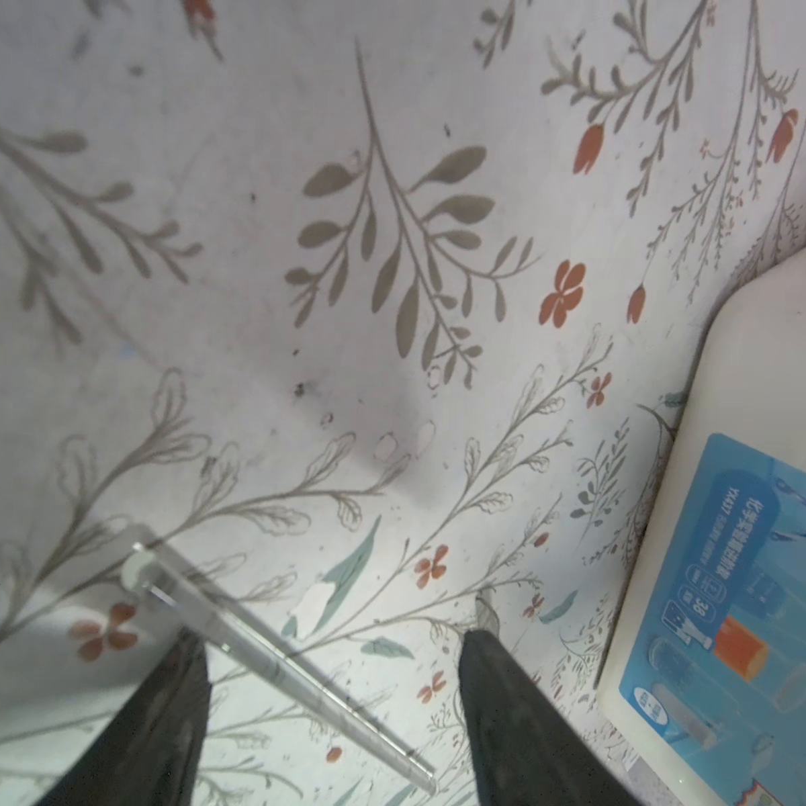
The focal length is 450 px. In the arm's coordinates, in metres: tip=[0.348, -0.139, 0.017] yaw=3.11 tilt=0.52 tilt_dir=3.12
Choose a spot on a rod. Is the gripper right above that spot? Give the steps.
Rod: pixel (277, 663)
Going straight down, the gripper lands at: (299, 597)
Offset right in the picture: about -0.007 m
Offset up in the picture: about -0.018 m
Picture right, in the arm's axes = (cos(yaw), sin(yaw)) = (cos(3.11), sin(3.11)) = (-1.000, 0.032)
Picture up, in the arm's axes = (-sin(yaw), cos(yaw)) = (-0.032, -1.000)
Move = offset right * picture right + offset up * picture up = -0.007 * (-1.000, 0.032) + (-0.018) * (-0.032, -1.000) = (0.008, 0.018) m
New position = tip + move = (0.348, -0.139) + (0.008, 0.018) = (0.356, -0.121) m
Length of the move = sqrt(0.008^2 + 0.018^2) = 0.01970 m
Lined up (within 0.02 m)? 0.01970 < 0.02, so yes
